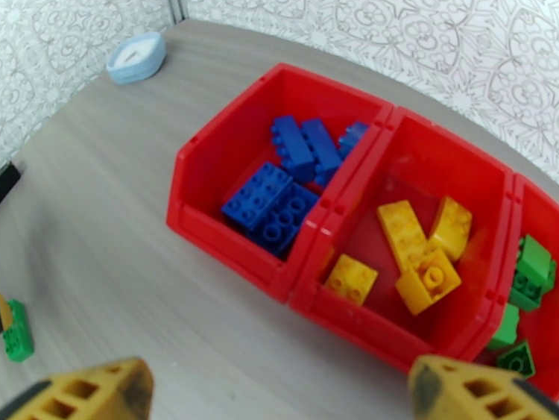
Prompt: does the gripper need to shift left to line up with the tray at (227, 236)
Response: yes

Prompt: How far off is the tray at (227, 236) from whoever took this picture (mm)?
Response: Depth: 224 mm.

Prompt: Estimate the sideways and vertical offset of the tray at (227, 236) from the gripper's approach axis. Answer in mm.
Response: It's 44 mm left and 26 mm down.

